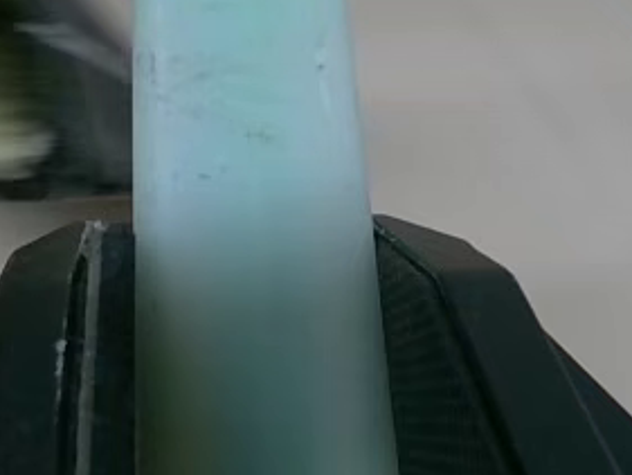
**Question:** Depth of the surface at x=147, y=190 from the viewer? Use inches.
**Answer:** 3.5 in

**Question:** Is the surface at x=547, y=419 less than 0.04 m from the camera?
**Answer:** nope

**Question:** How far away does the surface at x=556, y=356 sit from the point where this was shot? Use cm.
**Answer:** 7.4 cm

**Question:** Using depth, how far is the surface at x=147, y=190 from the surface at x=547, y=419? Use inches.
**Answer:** 1.7 in

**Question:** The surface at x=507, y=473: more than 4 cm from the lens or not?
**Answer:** yep

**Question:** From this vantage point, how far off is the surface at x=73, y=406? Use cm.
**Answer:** 6.4 cm

